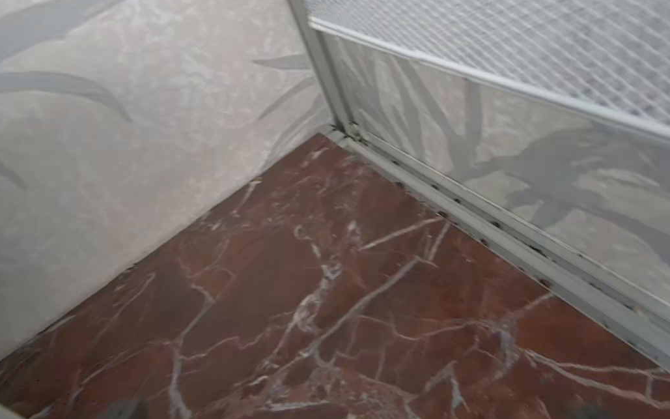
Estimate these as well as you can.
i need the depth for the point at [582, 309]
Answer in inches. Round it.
Its depth is about 13 in.

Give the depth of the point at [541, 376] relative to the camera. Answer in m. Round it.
It's 0.30 m away.

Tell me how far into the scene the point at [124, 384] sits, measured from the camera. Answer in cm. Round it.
Roughly 43 cm from the viewpoint.

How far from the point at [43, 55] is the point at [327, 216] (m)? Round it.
0.33 m or so.

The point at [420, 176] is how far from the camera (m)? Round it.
Roughly 0.51 m.

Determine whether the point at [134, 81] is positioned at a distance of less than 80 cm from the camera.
Yes

